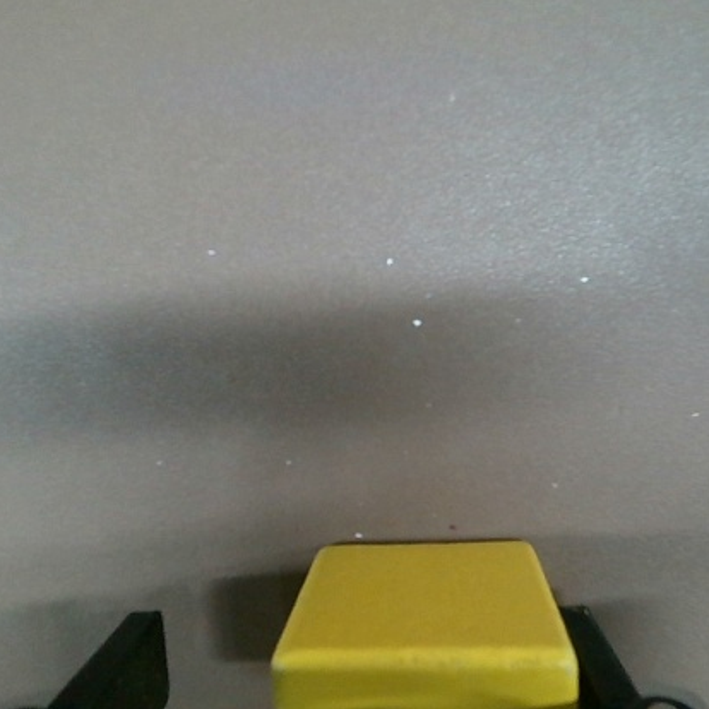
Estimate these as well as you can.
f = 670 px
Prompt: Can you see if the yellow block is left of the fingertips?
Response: No

